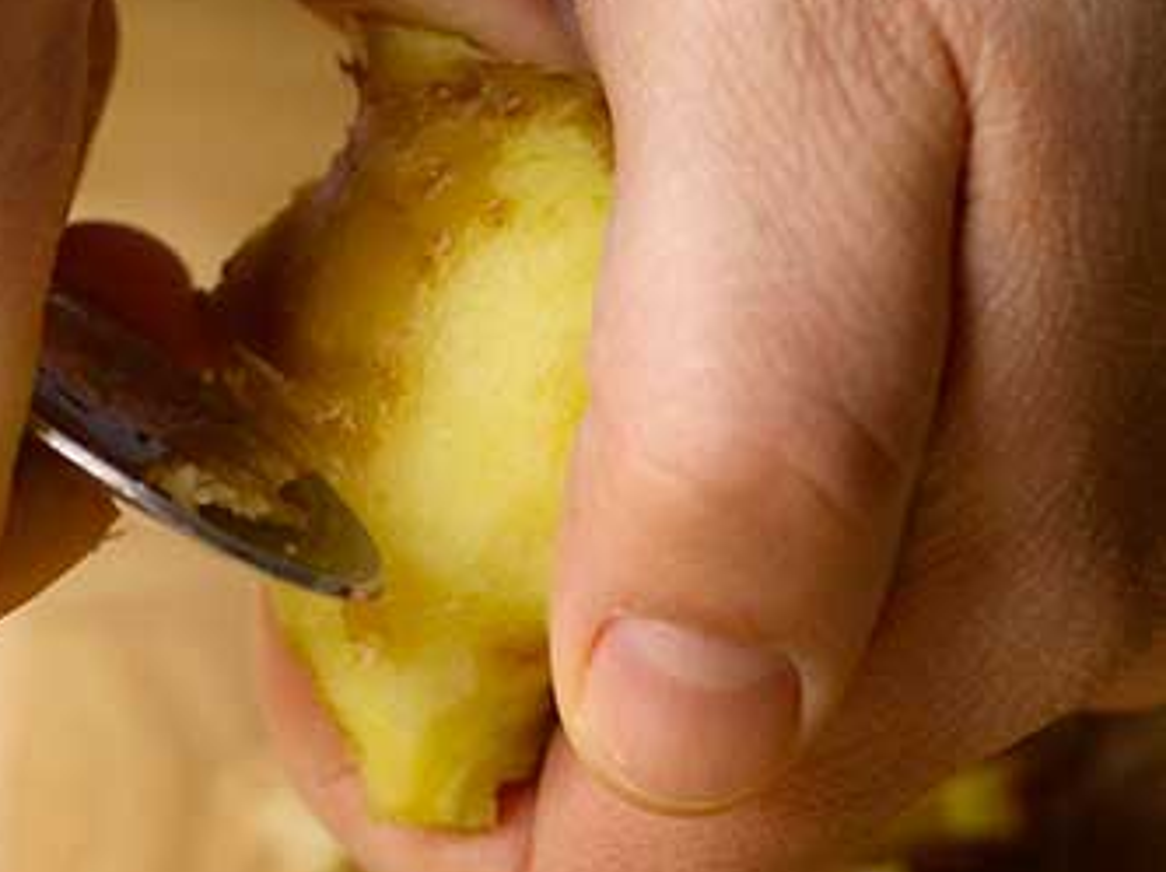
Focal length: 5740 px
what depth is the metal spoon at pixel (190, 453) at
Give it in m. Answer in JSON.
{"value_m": 0.397}
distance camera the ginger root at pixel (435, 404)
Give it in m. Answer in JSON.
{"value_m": 0.397}
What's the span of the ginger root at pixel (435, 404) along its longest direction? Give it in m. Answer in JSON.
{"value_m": 0.055}
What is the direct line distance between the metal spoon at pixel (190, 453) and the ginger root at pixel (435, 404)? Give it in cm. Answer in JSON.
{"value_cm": 1.7}
